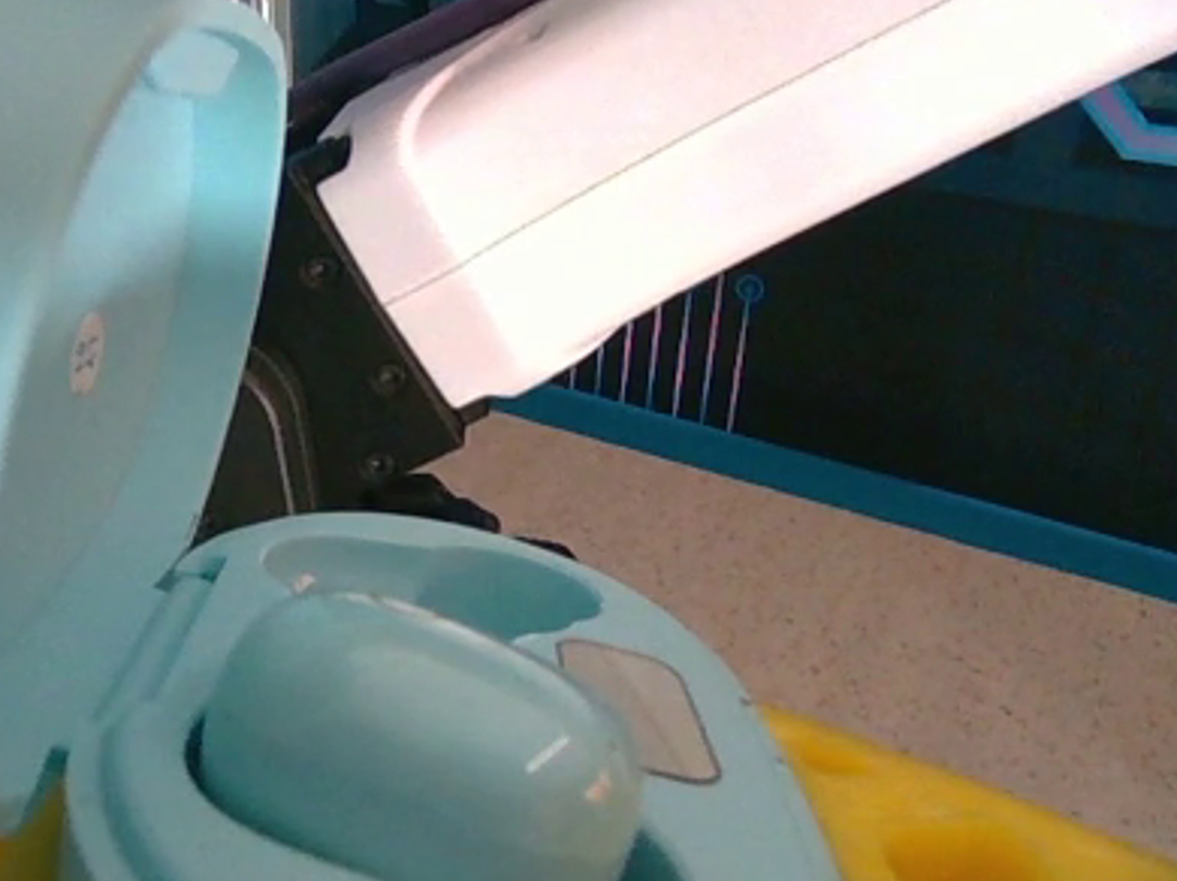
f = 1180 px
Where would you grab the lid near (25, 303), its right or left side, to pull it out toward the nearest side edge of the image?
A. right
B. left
B
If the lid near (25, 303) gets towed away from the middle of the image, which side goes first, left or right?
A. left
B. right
A
